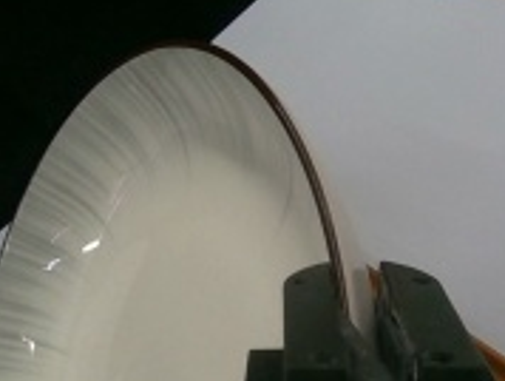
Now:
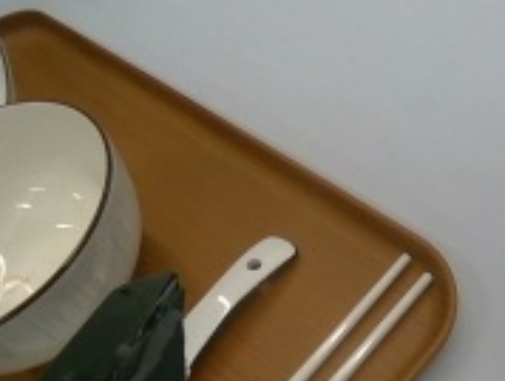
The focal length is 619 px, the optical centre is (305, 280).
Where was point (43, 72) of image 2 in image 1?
hidden
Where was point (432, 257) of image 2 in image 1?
out of view
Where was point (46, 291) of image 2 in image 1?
out of view
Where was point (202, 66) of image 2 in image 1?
[386, 233]
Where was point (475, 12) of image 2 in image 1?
out of view
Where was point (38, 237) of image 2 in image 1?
out of view
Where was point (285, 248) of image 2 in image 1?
out of view
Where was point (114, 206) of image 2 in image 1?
out of view
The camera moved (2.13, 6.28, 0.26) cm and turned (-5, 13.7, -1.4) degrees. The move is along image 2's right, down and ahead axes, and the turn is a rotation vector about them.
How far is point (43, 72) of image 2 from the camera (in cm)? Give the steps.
In image 1: hidden, so can't triangulate
Depth ≈ 38.1 cm
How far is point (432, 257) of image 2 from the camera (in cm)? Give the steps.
In image 1: out of view, so can't triangulate
Depth ≈ 23.8 cm
